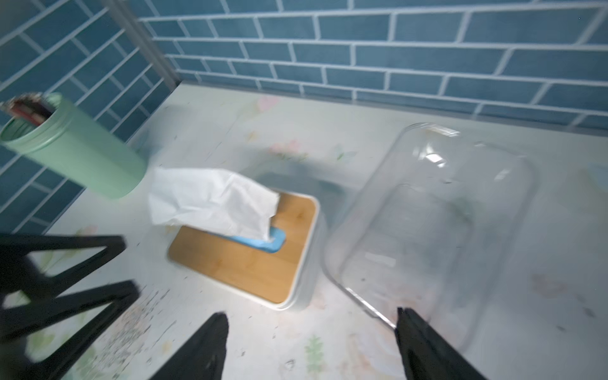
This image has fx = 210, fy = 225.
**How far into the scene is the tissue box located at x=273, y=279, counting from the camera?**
8.8in

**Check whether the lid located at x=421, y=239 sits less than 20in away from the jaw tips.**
yes

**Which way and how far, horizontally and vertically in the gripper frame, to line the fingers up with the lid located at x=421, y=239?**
right 5.8in, down 3.3in

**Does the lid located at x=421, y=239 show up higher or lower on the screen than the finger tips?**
higher

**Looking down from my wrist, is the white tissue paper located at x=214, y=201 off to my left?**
yes

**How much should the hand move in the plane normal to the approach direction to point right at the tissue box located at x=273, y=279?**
left 1.4in, down 3.3in

